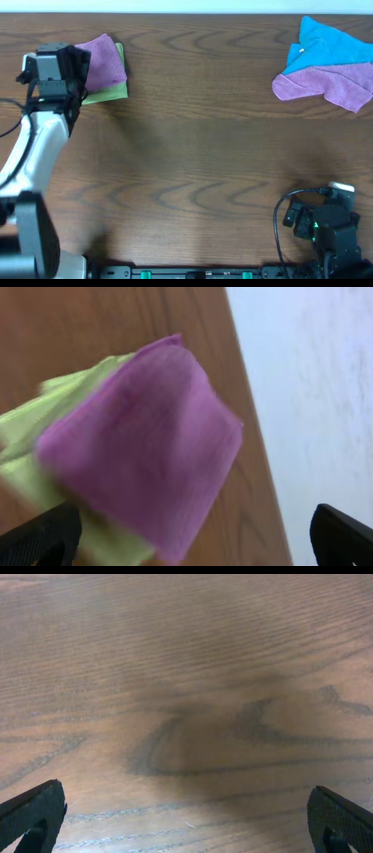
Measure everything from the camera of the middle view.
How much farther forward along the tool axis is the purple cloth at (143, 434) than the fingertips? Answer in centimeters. Approximately 10.2 centimeters.
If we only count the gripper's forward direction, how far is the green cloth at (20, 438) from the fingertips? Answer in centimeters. Around 8.8 centimeters forward.
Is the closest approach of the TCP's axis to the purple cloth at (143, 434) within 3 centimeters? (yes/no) No
